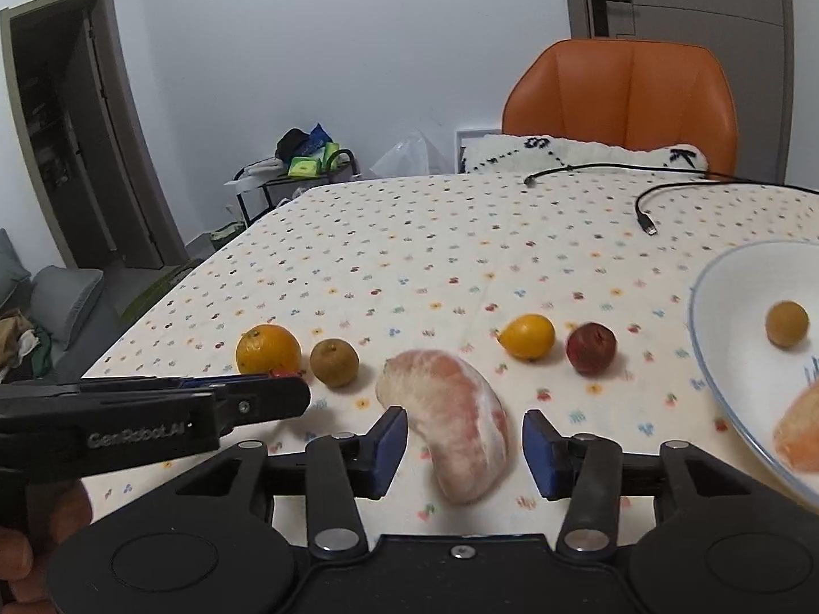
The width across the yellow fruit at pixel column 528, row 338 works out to 2.7 cm.
